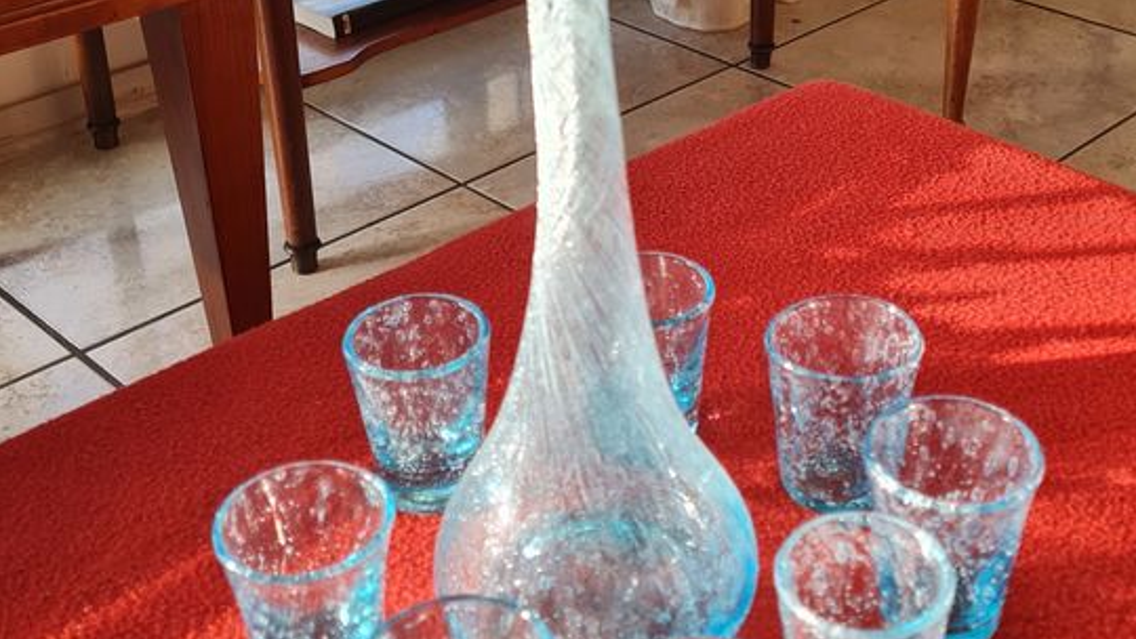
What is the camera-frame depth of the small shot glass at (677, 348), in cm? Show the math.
Edges: (667, 252), (696, 427)
True size across the view ~ 6.4 cm
Size in pixels = sqrt((696 - 667)**2 + (427 - 252)**2) = 177 px
Focal length ~ 1580 px
Depth = focal length * true size / size in pixels = 1580 * 6.4 / 177 = 57.1 cm
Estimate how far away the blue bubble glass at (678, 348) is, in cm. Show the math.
Edges: (665, 252), (696, 425)
True size across the view ~ 6.3 cm
Size in pixels = sqrt((696 - 665)**2 + (425 - 252)**2) = 176 px
Depth = focal length * true size / size in pixels = 1580 * 6.3 / 176 = 56.6 cm
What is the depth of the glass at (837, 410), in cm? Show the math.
Edges: (844, 293), (844, 510)
True size across the view ~ 7.4 cm
Size in pixels = 510 - 293 = 217 px
Depth = focal length * true size / size in pixels = 1580 * 7.4 / 217 = 53.9 cm
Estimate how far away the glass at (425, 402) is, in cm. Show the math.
Edges: (415, 293), (415, 515)
True size across the view ~ 7.5 cm
Size in pixels = 515 - 293 = 222 px
Depth = focal length * true size / size in pixels = 1580 * 7.5 / 222 = 53.4 cm
